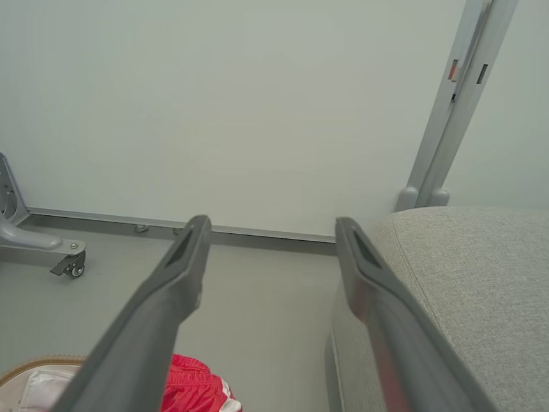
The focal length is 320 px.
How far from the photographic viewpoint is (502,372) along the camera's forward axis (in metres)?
0.241

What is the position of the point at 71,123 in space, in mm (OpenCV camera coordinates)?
(-449, -182, 662)

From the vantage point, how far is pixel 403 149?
2.190 feet

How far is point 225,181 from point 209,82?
0.222 metres

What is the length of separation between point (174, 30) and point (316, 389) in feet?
2.283

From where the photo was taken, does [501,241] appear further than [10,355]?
No

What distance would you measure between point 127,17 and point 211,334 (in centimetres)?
62.7

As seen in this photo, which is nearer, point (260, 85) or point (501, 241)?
point (501, 241)

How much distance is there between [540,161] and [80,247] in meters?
1.026

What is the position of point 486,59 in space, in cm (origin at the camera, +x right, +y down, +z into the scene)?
(38.8, -26.8, 57.1)

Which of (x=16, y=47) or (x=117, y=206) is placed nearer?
(x=16, y=47)

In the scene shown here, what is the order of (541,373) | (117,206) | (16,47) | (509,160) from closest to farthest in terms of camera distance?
(541,373) → (16,47) → (509,160) → (117,206)

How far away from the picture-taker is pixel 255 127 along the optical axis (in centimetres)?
65.5

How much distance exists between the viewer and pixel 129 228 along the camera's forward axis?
0.879m

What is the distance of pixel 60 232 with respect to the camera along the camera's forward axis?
84.0cm

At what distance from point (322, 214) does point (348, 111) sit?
0.829 feet

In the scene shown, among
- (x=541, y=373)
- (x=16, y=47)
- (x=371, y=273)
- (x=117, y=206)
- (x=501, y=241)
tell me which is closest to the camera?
(x=371, y=273)

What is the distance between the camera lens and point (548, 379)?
0.749 ft

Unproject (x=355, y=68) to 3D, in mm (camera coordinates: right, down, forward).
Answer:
(153, -259, 586)

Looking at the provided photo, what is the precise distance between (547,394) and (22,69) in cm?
90.9

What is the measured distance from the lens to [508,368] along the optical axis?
9.51 inches

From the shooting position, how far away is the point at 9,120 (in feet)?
2.168

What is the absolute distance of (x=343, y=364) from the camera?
436 mm
